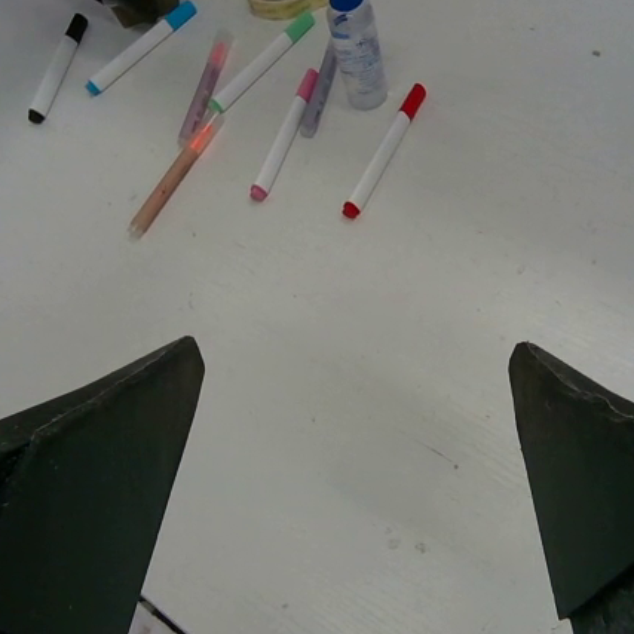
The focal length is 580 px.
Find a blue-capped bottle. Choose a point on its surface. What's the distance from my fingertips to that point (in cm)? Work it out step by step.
Where the fingertips would meet: at (354, 354), depth ≈ 14.9 cm
Blue-capped bottle: at (351, 14), depth ≈ 37.7 cm
Ahead = object depth - fingertip depth = 37.7 - 14.9 = 22.8 cm
Right of the fingertips ≈ -1.2 cm
Down from the fingertips ≈ -19.6 cm
Total distance = sqrt(ahead^2 + right^2 + down^2) = sqrt(22.8^2 + (-1.2)^2 + (-19.6)^2) = 30.1 cm
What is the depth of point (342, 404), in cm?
36.2
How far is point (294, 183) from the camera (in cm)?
43.6
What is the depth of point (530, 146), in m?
0.421
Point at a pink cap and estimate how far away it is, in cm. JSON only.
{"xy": [305, 91], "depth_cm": 46.1}
